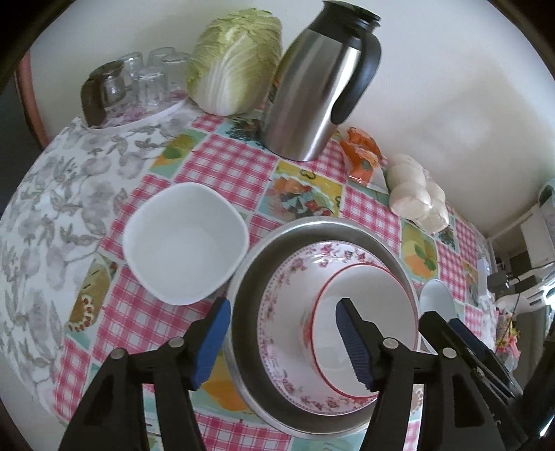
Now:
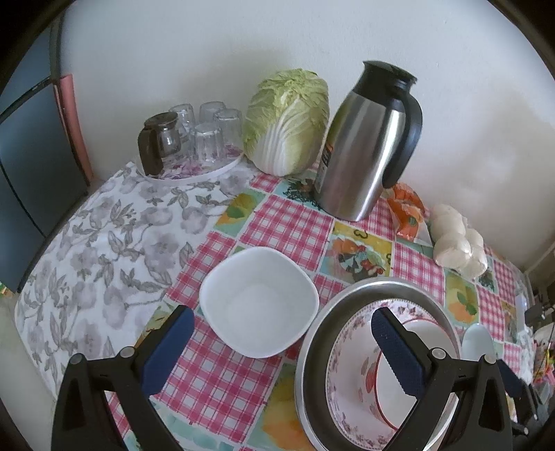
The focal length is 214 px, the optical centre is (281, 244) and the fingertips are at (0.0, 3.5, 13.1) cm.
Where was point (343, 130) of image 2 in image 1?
[292, 66]
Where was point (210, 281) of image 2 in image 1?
[133, 223]
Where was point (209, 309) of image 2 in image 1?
[130, 253]
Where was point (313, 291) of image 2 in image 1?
[243, 228]
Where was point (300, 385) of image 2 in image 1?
[228, 336]
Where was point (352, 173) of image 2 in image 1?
[300, 111]
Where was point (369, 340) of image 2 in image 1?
[309, 288]
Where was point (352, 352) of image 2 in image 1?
[290, 300]
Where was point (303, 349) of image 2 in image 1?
[230, 293]
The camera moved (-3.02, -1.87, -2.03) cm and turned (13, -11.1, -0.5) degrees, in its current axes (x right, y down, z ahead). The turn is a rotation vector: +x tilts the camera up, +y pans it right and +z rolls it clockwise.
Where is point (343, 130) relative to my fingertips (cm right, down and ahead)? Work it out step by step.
In image 1: (292, 66)
Lens distortion: too large to triangulate
Depth by eye ≈ 27.2 cm
Right of the camera ≈ 9.2 cm
Down from the camera ≈ -16.7 cm
From the fingertips = (right, down, depth) − fingertips = (9.2, -16.7, 27.2) − (0.0, 3.5, 13.1) = (9.2, -20.2, 14.1) cm
Between the fingers? no
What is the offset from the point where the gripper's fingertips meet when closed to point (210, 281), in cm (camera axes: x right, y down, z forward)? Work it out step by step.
In image 1: (133, 223)
Lens distortion: too large to triangulate
Depth by eye ≈ 20.7 cm
Right of the camera ≈ -7.2 cm
Down from the camera ≈ 3.8 cm
From the fingertips = (right, down, depth) − fingertips = (-7.2, 3.8, 20.7) − (0.0, 3.5, 13.1) = (-7.2, 0.3, 7.6) cm
Between the fingers? no
